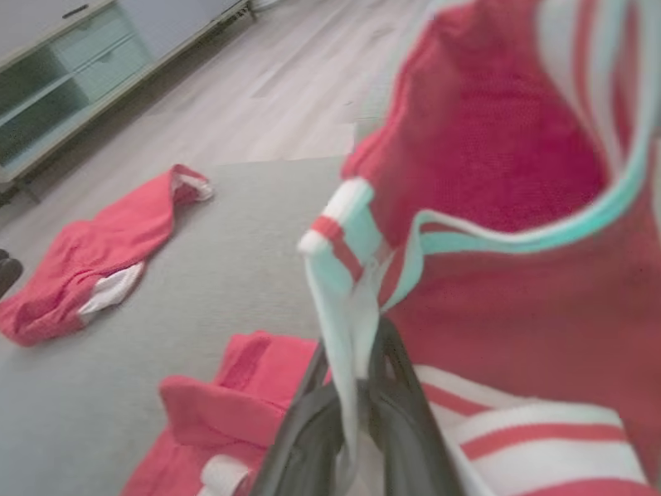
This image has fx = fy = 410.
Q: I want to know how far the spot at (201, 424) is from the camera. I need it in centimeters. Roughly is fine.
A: Depth: 23 cm.
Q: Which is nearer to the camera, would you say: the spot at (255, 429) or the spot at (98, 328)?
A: The spot at (255, 429) is the nearer one.
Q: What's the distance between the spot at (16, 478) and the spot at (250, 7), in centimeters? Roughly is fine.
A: Around 334 cm.
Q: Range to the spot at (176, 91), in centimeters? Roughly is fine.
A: Roughly 248 cm from the viewpoint.
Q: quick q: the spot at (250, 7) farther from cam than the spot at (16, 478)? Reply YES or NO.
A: YES
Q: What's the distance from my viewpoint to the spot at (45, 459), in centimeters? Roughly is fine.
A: Maybe 32 cm.
